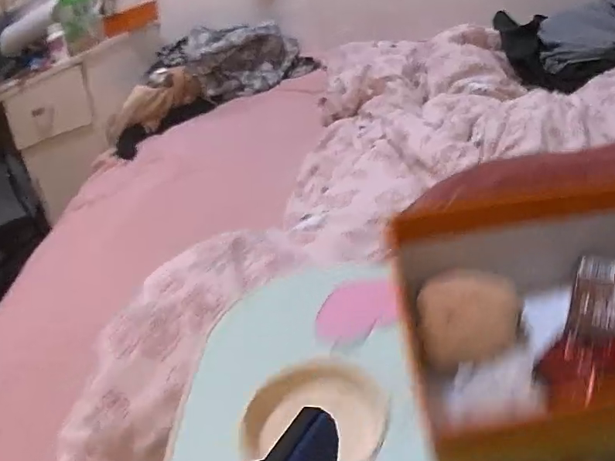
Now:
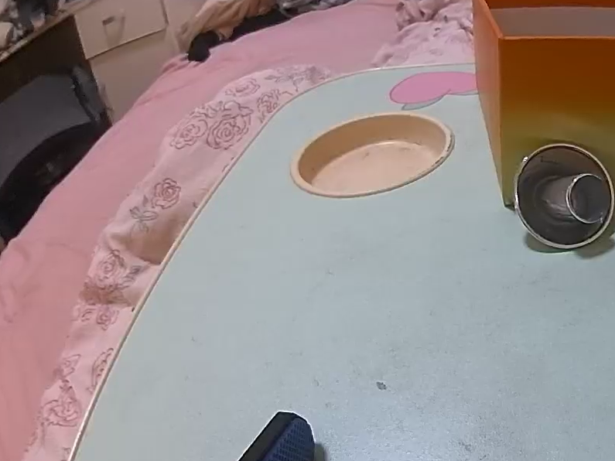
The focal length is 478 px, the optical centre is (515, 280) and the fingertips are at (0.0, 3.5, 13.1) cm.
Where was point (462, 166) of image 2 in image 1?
[399, 452]
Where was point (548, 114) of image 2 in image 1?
[475, 460]
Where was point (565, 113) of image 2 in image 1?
[490, 457]
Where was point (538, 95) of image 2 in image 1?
[462, 452]
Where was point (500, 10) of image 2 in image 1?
[415, 248]
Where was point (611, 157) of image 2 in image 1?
out of view
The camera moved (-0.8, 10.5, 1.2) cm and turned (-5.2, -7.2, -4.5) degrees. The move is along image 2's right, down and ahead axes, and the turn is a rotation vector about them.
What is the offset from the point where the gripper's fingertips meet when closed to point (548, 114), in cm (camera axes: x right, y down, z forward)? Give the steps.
Match in image 1: (475, 460)
Lens distortion: small
Corrected for the turn = (475, 460) rotated by (5.2, 7.2, 4.5) degrees = (524, 410)
Parallax in y = 410 - 114 = 296 px
Pixels from centre = 410 - 280 = 130 px
Depth = (focal length · move down - pixels from centre · move ahead) / parallax = (478 · 10.5 - 130 · 1.2) / 296 = (5019 - 156) / 296 = 4863 / 296 = 16.4 cm
Right of the camera ≈ 1.2 cm
Down from the camera ≈ -5.9 cm
From the fingertips = (right, down, depth) - fingertips = (1.2, -5.9, 16.4) - (0.0, 3.5, 13.1) = (1.2, -9.4, 3.3) cm
Between the fingers? no
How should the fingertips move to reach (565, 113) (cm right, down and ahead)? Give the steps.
Match in image 1: (490, 457)
Lens distortion: small
Corrected for the turn = (490, 457) rotated by (5.2, 7.2, 4.5) degrees = (538, 409)
Parallax in y = 409 - 113 = 296 px
Pixels from centre = 409 - 280 = 129 px
Depth = (focal length · move down - pixels from centre · move ahead) / parallax = (478 · 10.5 - 129 · 1.2) / 296 = (5019 - 154.8) / 296 = 4864.2 / 296 = 16.4 cm
Right of the camera ≈ 1.8 cm
Down from the camera ≈ -6.0 cm
From the fingertips = (right, down, depth) - fingertips = (1.8, -6.0, 16.4) - (0.0, 3.5, 13.1) = (1.8, -9.5, 3.3) cm
Between the fingers? no
